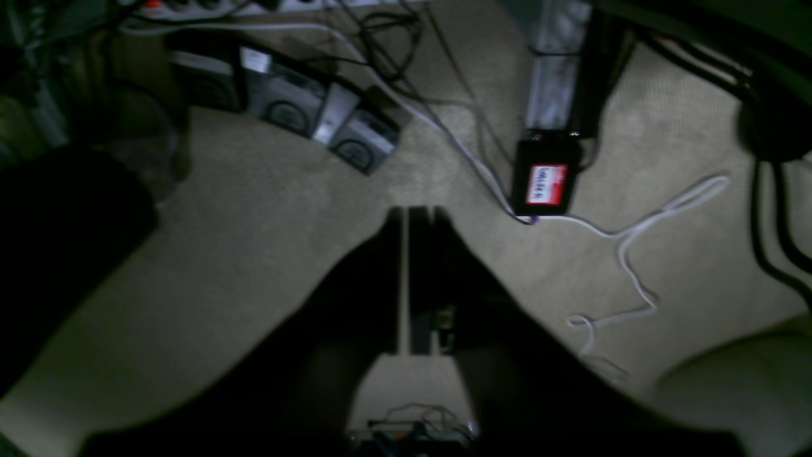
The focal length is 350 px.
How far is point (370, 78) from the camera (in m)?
0.553
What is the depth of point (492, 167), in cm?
65.1
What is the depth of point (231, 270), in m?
0.858
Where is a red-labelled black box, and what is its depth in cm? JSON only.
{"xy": [545, 177], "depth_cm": 56.6}
